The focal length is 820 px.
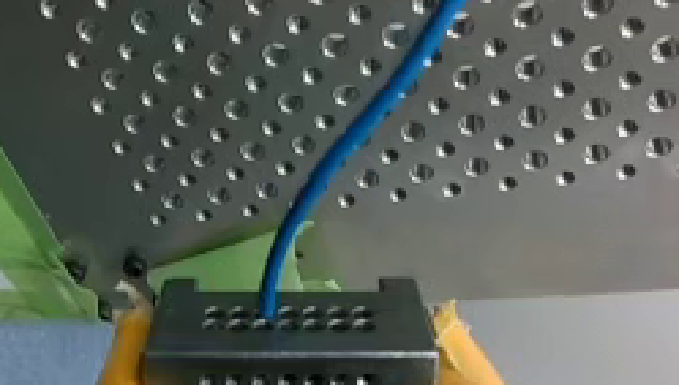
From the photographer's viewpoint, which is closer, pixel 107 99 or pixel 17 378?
pixel 107 99

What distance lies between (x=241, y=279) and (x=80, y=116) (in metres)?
0.101

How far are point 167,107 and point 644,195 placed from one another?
17.8cm

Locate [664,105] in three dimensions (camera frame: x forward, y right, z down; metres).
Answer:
(0.286, 0.108, -0.029)

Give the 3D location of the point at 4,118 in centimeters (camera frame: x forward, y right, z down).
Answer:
(30.6, -12.8, -2.8)

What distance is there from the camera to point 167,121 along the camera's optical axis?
0.301 meters

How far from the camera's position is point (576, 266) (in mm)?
342

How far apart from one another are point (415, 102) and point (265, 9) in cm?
6.1

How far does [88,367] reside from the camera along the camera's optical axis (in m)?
0.440

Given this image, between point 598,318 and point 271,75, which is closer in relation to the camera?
point 271,75

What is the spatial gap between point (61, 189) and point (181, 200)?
0.050m

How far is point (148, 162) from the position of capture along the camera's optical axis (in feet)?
1.049

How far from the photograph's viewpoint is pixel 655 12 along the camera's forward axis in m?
0.260

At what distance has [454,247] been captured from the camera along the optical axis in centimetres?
33.9

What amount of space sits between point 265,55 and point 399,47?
45 millimetres

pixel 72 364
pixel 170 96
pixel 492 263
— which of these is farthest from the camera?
pixel 72 364

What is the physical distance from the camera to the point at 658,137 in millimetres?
297

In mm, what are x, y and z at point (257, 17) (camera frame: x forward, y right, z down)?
(268, -27, -57)

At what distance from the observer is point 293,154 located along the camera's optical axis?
1.013 feet

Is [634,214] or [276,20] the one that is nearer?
[276,20]

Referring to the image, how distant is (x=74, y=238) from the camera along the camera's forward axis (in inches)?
13.85

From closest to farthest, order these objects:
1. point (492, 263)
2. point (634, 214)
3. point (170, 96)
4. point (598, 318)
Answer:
point (170, 96) → point (634, 214) → point (492, 263) → point (598, 318)

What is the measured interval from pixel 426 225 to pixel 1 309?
0.225 metres
